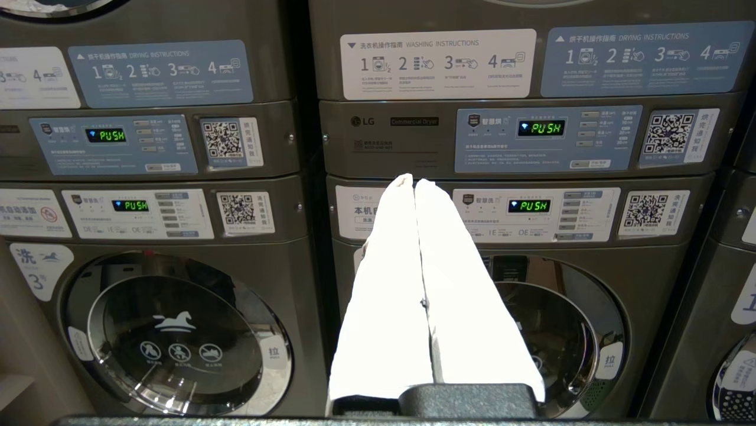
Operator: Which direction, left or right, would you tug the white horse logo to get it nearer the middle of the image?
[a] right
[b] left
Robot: [a]
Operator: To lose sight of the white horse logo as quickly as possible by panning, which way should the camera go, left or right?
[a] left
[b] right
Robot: [b]
